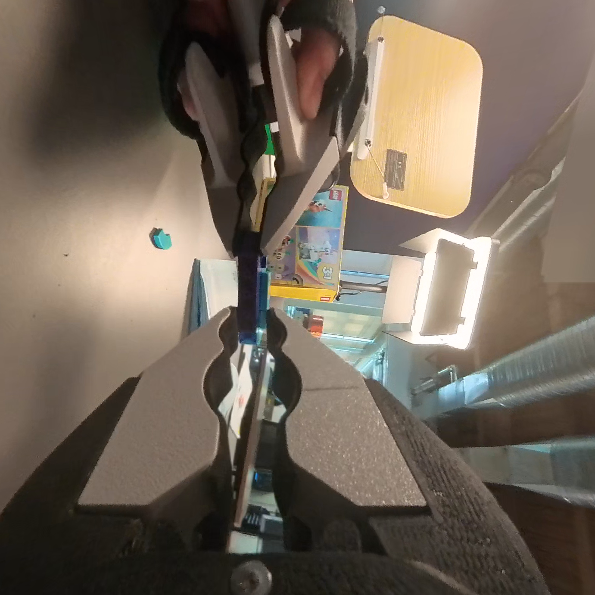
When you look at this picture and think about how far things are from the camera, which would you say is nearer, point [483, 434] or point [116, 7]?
The closer one is point [116, 7].
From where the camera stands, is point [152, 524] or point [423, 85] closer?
That's point [152, 524].
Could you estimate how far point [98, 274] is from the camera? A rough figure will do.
5 inches or so.
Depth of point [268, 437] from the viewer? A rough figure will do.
I'd estimate 126 inches.
